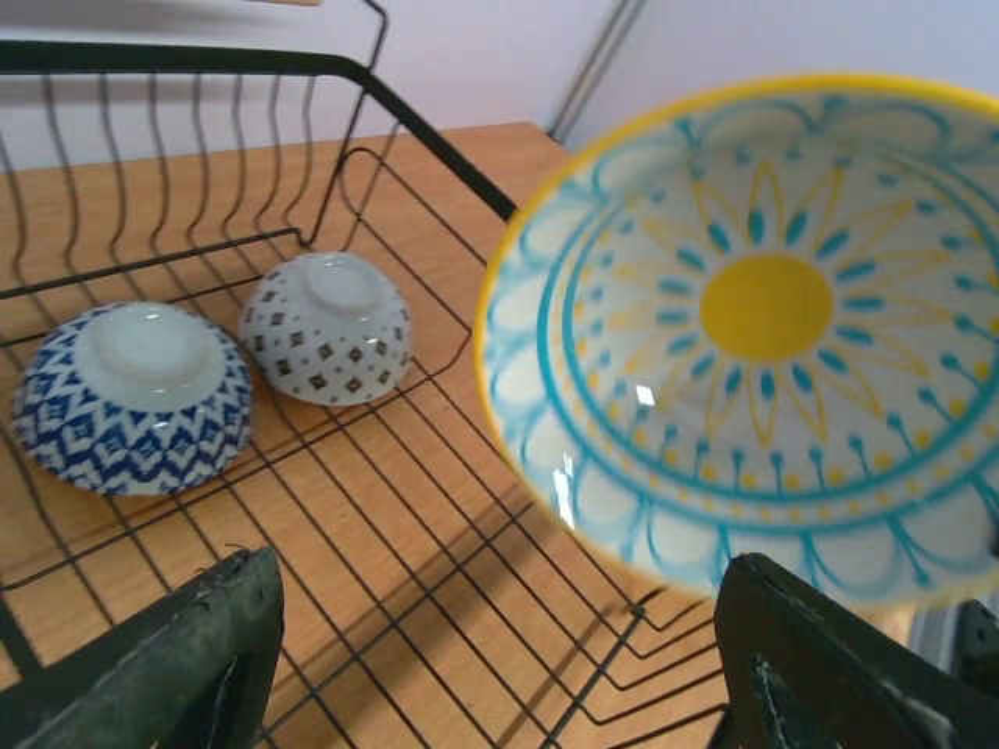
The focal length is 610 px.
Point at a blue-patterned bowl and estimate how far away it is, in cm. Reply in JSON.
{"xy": [133, 394], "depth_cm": 28.8}
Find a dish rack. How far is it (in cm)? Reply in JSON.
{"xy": [453, 623], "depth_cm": 35.3}
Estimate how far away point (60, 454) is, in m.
0.29
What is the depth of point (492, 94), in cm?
74.6
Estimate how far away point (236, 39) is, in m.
0.46
